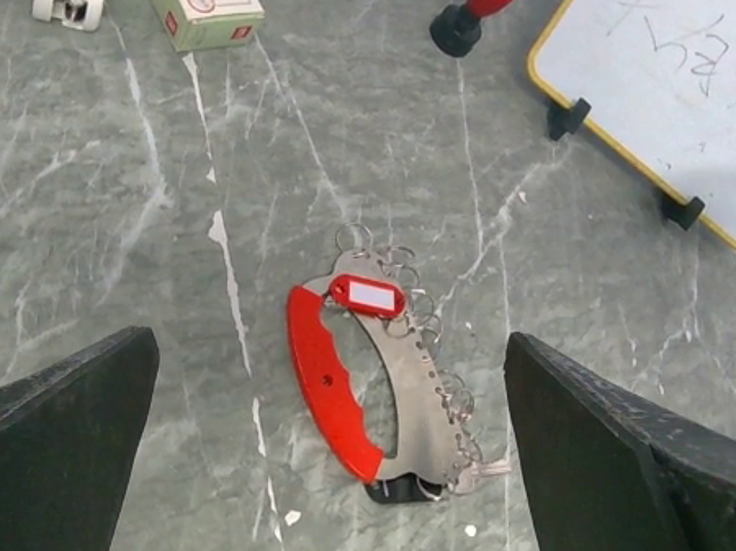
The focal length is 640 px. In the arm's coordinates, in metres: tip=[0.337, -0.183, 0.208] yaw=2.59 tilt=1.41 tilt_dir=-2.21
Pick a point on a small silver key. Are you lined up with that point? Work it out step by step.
Small silver key: pixel (475, 471)
Going straight down, the gripper lands at: (158, 488)
Offset right in the image ≈ 0.187 m
Offset up in the image ≈ 0.028 m
Image right, in the arm's axes = (cos(yaw), sin(yaw)) = (cos(2.59), sin(2.59)) = (-0.852, 0.524)
Image up, in the arm's axes = (-sin(yaw), cos(yaw)) = (-0.524, -0.852)
Move = offset right × image right + offset up × image up = 0.187 × (-0.852, 0.524) + 0.028 × (-0.524, -0.852) = (-0.174, 0.074) m
New position = tip + move = (0.337, -0.183) + (-0.174, 0.074) = (0.163, -0.109) m
Length of the move = √((-0.174)² + 0.074²) = 0.189 m
Lined up (within 0.02 m)? 0.189 ≥ 0.02, so no
